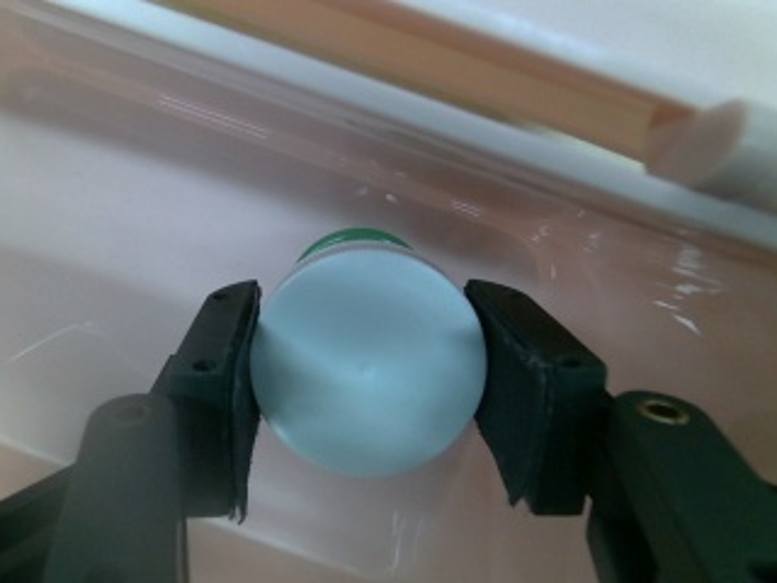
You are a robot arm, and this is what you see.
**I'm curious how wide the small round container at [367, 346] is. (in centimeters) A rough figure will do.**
4 centimeters.

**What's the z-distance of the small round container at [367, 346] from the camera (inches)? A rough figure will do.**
3 inches.

